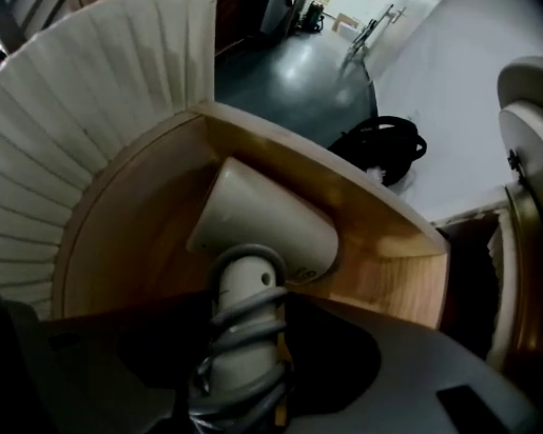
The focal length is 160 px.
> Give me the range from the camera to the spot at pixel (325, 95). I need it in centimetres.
103.0 centimetres
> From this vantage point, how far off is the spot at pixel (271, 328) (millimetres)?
72 millimetres
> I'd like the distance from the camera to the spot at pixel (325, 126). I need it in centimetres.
92.7 centimetres
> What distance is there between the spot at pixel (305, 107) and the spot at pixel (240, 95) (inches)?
16.1 inches
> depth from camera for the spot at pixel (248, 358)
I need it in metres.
0.062 metres
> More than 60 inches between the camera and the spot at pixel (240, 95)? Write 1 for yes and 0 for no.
0
